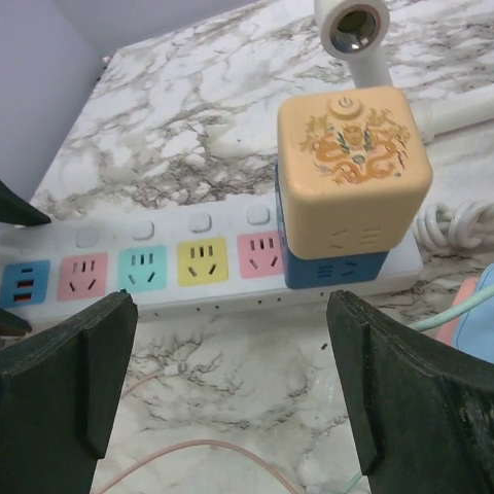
How far across, left or right, is the tan cube from the jaws in cm? right by 4.7 centimeters
